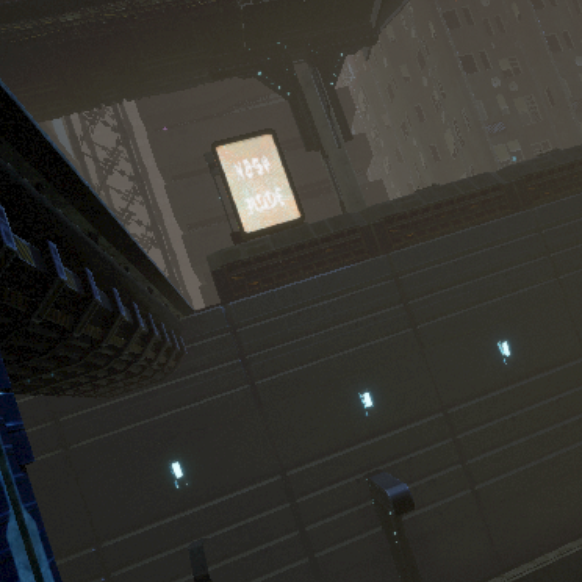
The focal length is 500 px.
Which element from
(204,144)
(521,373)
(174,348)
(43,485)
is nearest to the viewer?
(174,348)

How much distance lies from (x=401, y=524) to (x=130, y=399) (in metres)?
9.57

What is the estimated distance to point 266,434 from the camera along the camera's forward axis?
652 inches

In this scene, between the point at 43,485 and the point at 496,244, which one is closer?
the point at 43,485

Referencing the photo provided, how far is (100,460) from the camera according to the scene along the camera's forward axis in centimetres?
1607

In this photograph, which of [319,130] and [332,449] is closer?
[332,449]

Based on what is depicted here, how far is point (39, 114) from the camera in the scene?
2400cm

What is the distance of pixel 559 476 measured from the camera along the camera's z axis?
53.4ft

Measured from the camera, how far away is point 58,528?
51.8 feet

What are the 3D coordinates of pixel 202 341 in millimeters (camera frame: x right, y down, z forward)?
(-2820, 1778, 17041)

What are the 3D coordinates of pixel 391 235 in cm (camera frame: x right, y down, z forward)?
(382, -198, 1852)

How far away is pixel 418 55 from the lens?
116ft

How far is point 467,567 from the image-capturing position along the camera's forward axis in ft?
51.3

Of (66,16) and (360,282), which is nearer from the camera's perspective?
(360,282)

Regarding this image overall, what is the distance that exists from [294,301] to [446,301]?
17.9 ft

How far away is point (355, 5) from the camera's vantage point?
23.0m

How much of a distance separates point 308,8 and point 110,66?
8.43 m

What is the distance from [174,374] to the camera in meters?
16.7

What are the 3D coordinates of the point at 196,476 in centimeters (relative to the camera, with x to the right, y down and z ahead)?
(-300, 609, 1621)

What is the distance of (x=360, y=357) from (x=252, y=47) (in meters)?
15.0

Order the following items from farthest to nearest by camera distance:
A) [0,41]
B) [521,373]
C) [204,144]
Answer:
1. [204,144]
2. [0,41]
3. [521,373]

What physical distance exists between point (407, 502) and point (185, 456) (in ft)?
24.7

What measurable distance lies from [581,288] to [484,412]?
615cm
